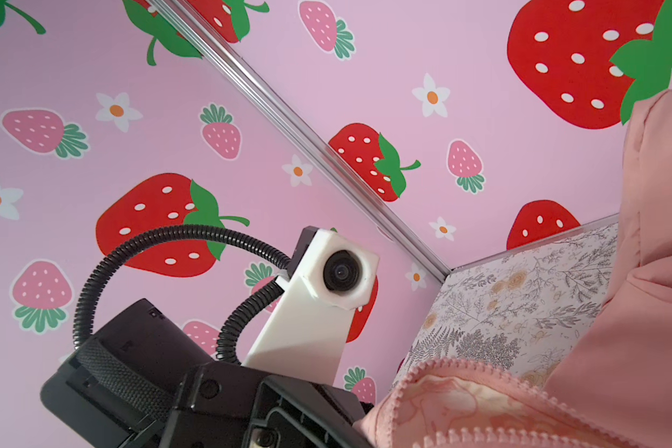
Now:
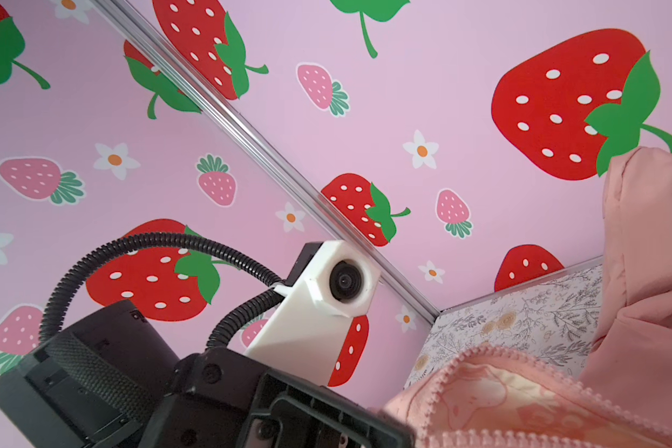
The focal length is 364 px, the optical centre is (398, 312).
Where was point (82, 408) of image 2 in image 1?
moved
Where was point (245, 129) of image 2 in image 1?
[248, 75]
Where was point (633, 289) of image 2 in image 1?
[647, 248]
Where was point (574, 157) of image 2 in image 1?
[596, 102]
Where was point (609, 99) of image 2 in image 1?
[638, 34]
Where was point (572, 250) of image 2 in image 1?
[590, 206]
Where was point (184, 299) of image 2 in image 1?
[193, 255]
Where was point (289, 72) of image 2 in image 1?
[290, 9]
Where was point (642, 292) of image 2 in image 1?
[657, 253]
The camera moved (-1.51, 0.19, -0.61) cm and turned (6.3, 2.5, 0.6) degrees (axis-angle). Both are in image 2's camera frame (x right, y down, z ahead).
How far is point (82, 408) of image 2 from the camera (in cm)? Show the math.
Same point in image 1: it moved, so can't triangulate
Estimated depth ≈ 16.7 cm
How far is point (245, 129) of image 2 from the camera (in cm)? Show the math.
Same point in image 1: (248, 75)
Lens distortion: small, but non-square pixels can throw off triangulation
Estimated depth ≈ 72.7 cm
